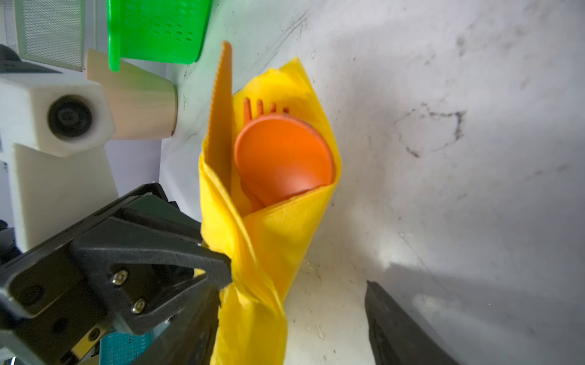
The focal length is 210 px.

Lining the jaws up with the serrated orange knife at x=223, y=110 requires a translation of 1.0 inches left and 2.9 inches up.
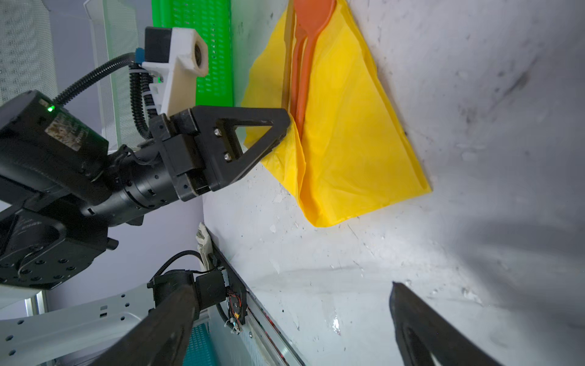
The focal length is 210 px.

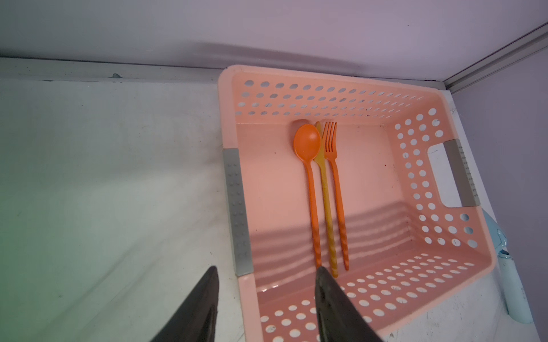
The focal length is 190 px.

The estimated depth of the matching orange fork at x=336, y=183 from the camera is 10.0 inches.
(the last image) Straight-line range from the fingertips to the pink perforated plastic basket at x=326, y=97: 7.3 inches.
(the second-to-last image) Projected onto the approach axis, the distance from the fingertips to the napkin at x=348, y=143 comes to 3.1 inches.
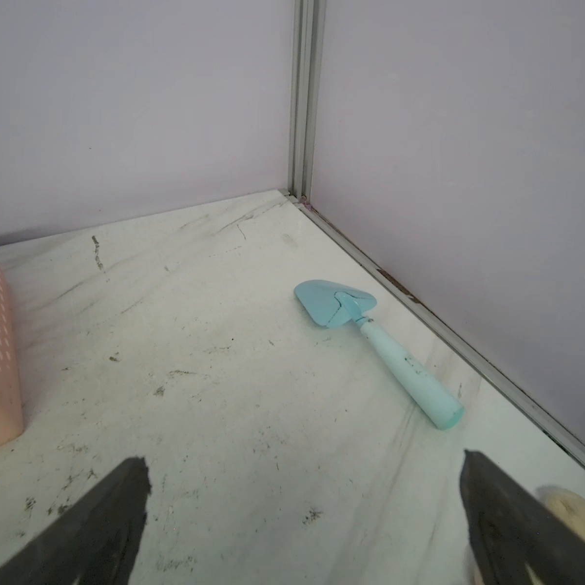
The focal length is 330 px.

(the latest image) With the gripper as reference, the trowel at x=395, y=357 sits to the right.
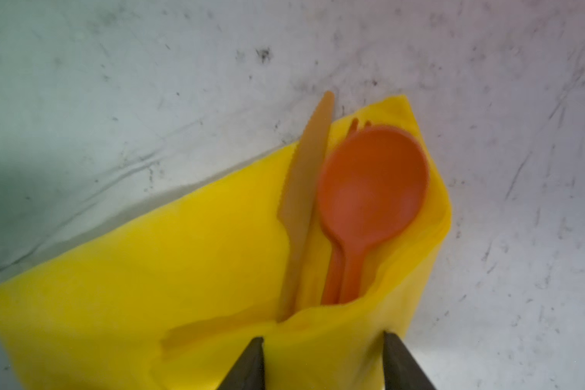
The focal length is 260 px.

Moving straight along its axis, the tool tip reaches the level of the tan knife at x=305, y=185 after 1.5 inches.
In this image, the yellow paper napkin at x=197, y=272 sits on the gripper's left.
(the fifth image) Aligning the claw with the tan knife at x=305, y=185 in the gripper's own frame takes 0.2 inches left and 1.7 inches up.
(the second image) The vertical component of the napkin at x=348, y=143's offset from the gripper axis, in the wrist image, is 1.7 inches up.
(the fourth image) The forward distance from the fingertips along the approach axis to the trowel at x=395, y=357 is 6.4 inches.
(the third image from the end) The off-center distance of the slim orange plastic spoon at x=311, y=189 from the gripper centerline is 2.2 inches right.
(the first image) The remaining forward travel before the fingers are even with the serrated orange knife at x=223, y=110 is 0.9 inches.
